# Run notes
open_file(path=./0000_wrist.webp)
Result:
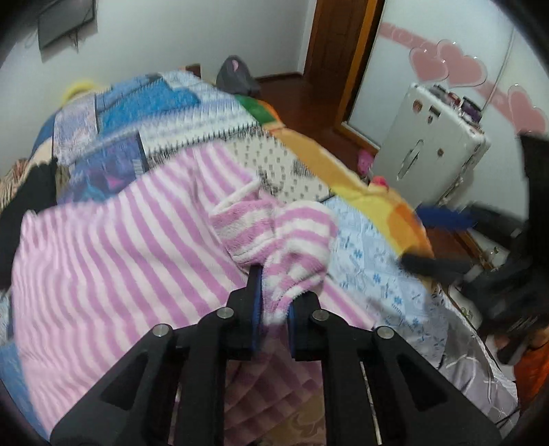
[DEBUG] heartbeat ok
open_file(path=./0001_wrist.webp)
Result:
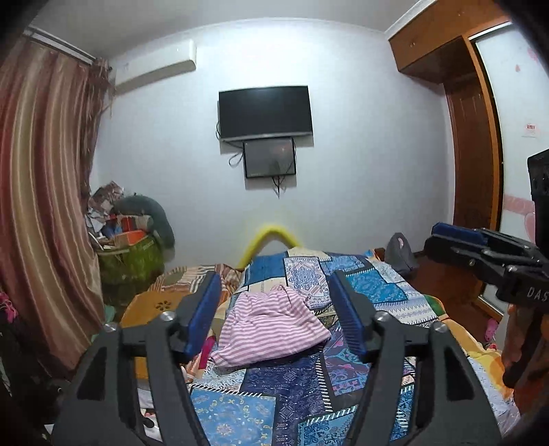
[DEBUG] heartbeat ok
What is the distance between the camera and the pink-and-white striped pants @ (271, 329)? approx. 506 millimeters
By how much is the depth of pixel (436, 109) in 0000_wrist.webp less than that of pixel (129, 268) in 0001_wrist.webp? 764 millimeters
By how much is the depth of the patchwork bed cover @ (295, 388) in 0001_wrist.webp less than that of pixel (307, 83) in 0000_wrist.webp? 1484 millimeters
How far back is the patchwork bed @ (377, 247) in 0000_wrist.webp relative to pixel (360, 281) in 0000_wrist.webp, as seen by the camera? approx. 40 millimeters
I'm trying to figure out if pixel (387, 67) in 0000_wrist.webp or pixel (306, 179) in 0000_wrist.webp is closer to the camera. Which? pixel (306, 179) in 0000_wrist.webp
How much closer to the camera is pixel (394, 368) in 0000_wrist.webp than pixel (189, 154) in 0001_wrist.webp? 1537 millimeters
